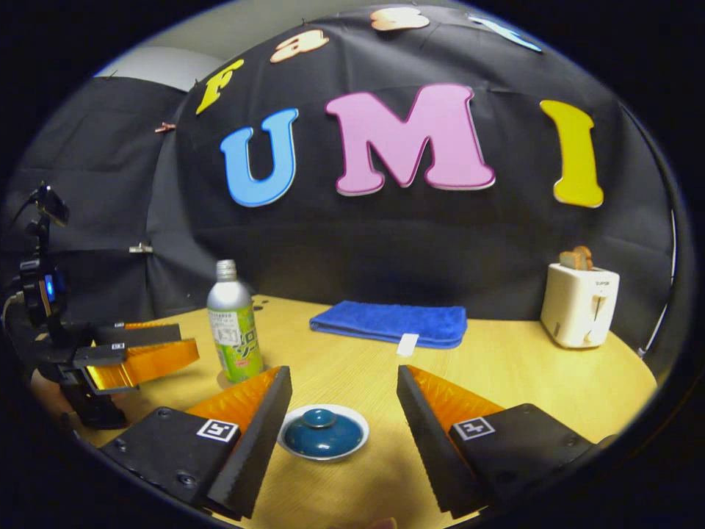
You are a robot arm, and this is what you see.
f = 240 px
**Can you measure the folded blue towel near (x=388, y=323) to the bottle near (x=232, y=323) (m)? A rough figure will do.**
0.38m

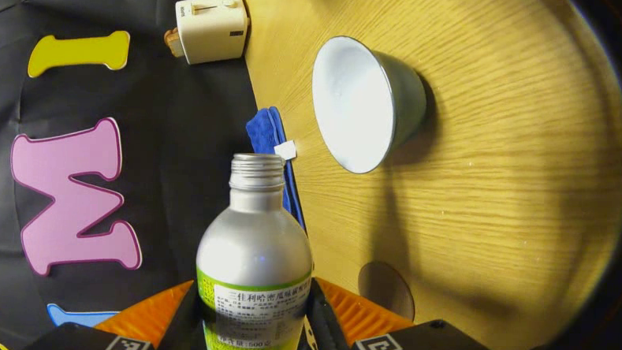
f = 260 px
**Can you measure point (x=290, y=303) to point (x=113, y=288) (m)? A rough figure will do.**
0.48m

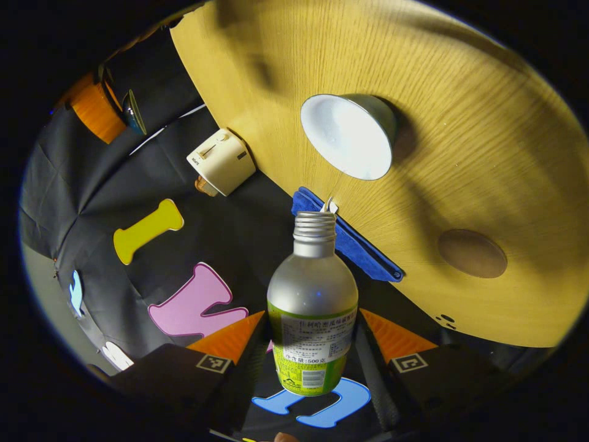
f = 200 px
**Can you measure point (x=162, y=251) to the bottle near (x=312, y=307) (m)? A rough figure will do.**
0.56m

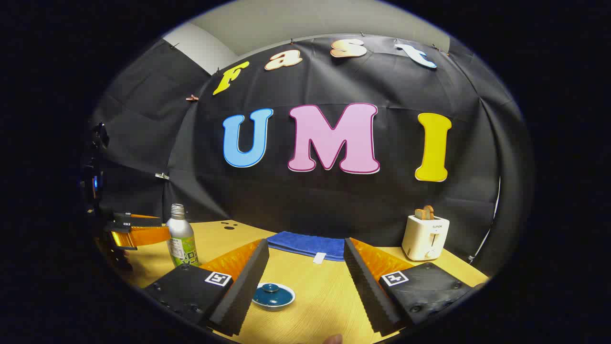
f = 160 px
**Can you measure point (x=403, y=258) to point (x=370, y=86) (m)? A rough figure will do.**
0.86m

